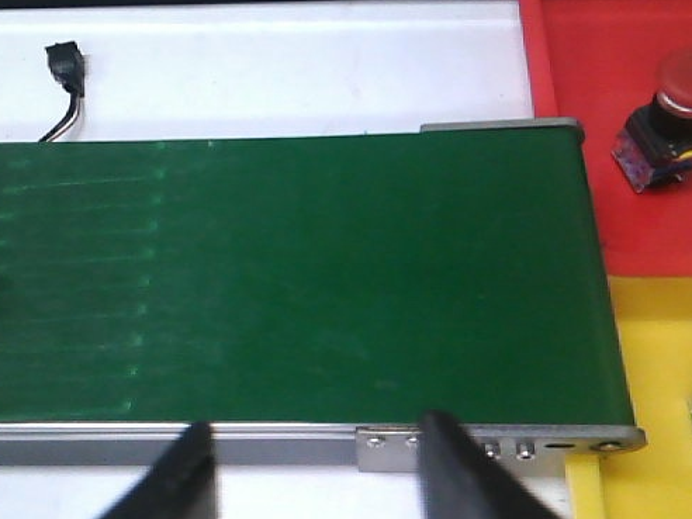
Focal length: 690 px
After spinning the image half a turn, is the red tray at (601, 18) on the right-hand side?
no
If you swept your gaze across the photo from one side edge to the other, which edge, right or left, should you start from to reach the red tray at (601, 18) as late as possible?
left
